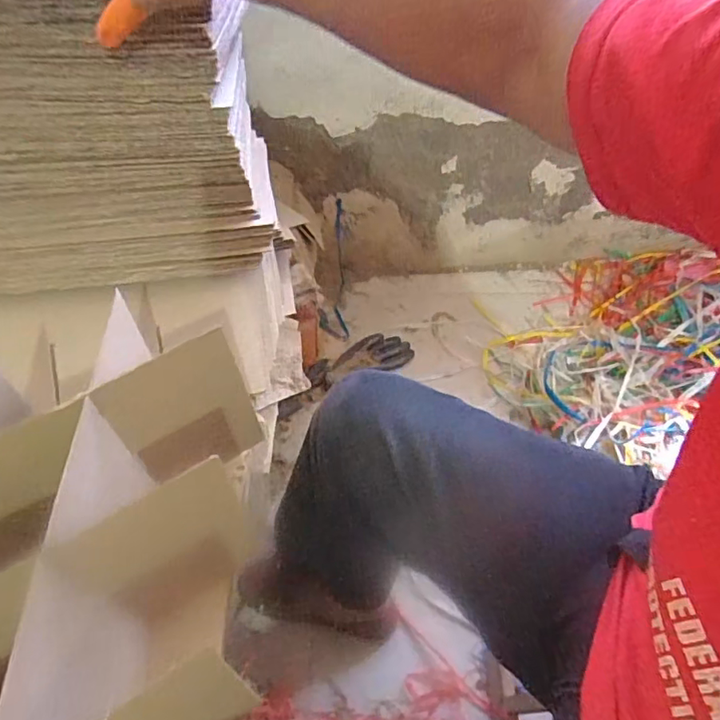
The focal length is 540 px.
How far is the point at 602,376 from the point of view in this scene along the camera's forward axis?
40.48 inches

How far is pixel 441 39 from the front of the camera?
0.32 m

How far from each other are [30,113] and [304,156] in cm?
58.8

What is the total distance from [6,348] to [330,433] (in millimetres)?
393

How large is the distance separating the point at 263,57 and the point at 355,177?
289 millimetres

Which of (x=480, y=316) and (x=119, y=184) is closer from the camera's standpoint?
(x=119, y=184)

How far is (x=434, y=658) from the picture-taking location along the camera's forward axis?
79.4cm

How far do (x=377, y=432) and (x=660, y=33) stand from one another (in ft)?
1.21

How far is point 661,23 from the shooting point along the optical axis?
23.6 centimetres

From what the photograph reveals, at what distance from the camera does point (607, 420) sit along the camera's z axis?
946 millimetres

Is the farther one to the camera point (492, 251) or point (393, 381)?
point (492, 251)

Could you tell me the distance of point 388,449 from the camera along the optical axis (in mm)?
512

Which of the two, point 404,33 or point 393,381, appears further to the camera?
point 393,381

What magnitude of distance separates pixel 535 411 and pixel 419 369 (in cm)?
23.7

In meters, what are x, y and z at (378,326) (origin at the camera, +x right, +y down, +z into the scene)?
(0.041, -0.073, 1.186)

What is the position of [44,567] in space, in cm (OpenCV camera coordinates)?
(-19.4, 12.7, 33.0)

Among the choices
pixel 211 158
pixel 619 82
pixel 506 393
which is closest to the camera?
pixel 619 82

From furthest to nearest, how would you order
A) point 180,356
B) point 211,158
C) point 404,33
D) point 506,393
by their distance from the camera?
point 506,393, point 211,158, point 180,356, point 404,33

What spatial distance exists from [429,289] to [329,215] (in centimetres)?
28.7

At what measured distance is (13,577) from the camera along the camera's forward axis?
329mm

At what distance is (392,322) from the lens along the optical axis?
119.0 centimetres

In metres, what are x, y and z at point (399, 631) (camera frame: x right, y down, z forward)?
(0.060, 0.414, 0.818)

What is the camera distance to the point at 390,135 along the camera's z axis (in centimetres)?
101.8
